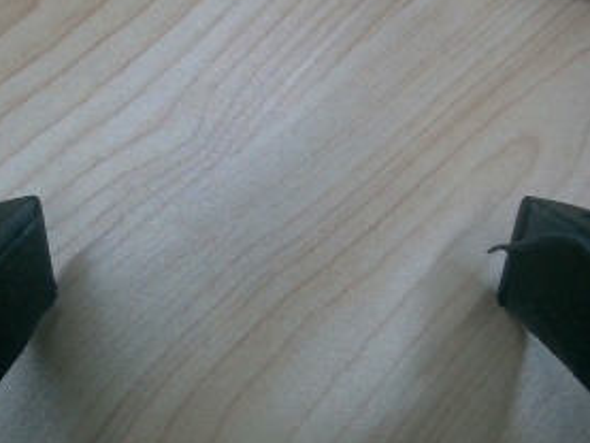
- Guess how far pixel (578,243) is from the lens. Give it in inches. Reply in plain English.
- Approximately 3.1 inches.
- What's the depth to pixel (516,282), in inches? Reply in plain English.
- The depth is 3.8 inches.
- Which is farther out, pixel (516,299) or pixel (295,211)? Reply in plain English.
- Pixel (295,211) is farther.
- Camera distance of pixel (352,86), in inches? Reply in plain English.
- 5.6 inches.
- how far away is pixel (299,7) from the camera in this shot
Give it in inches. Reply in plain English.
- Looks like 6.0 inches.
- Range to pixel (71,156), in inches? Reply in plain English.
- About 4.7 inches.
